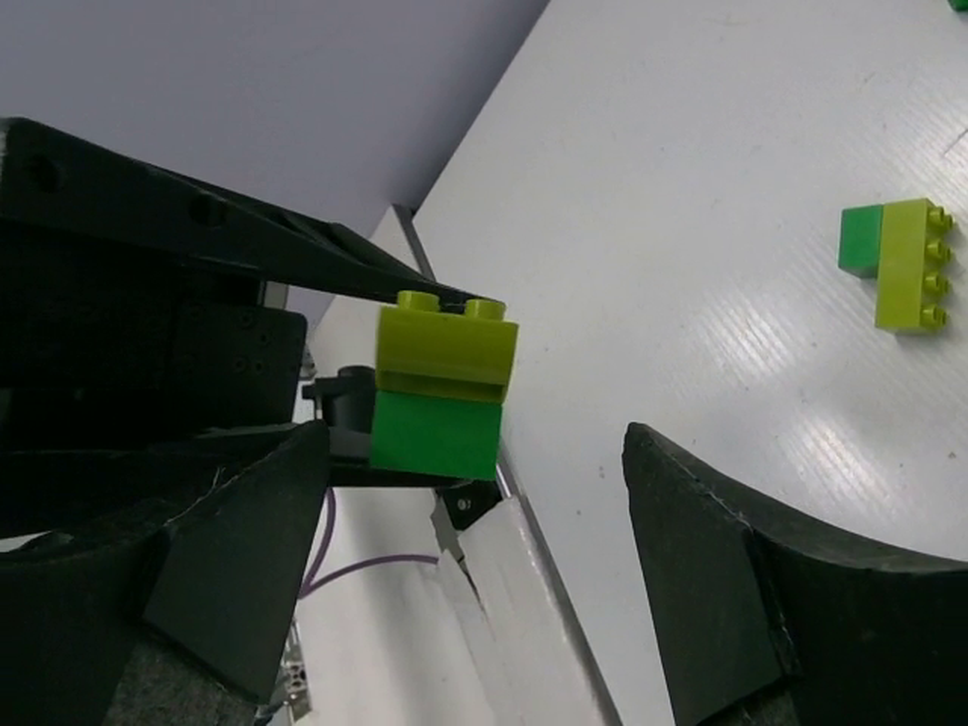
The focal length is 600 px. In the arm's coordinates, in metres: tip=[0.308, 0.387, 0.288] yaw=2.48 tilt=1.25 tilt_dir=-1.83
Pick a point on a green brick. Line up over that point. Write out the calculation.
Green brick: at (445, 437)
Spot straight below the gripper: (867, 454)
Offset right in the image ≈ -0.005 m
Offset up in the image ≈ -0.001 m
Image right, in the arm's axes = (cos(yaw), sin(yaw)) = (cos(2.48), sin(2.48)) = (-0.789, 0.614)
Image up, in the arm's axes = (-sin(yaw), cos(yaw)) = (-0.614, -0.789)
Move = offset right × image right + offset up × image up = -0.005 × (-0.789, 0.614) + (-0.001) × (-0.614, -0.789) = (0.005, -0.002) m
Target = tip + move = (0.308, 0.387) + (0.005, -0.002) = (0.313, 0.385) m
Distance to move = √(0.005² + (-0.002)²) = 0.005 m
Lined up before moving (within 0.02 m)? 0.005 < 0.02, so yes
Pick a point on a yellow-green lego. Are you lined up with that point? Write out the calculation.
Yellow-green lego: at (434, 354)
Spot straight below the gripper: (867, 454)
Offset right in the image ≈ 0.006 m, after correcting for the viewing angle (in raw pixels, the point is left of the landing spot)
Offset up in the image ≈ 0.017 m
Image right, in the arm's axes = (cos(yaw), sin(yaw)) = (cos(2.48), sin(2.48)) = (-0.789, 0.614)
Image up, in the arm's axes = (-sin(yaw), cos(yaw)) = (-0.614, -0.789)
Move = offset right × image right + offset up × image up = 0.006 × (-0.789, 0.614) + 0.017 × (-0.614, -0.789) = (-0.015, -0.010) m
Target = tip + move = (0.308, 0.387) + (-0.015, -0.010) = (0.293, 0.377) m
Distance to move = √((-0.015)² + (-0.010)²) = 0.018 m
Lined up (within 0.02 m)? 0.018 < 0.02, so yes
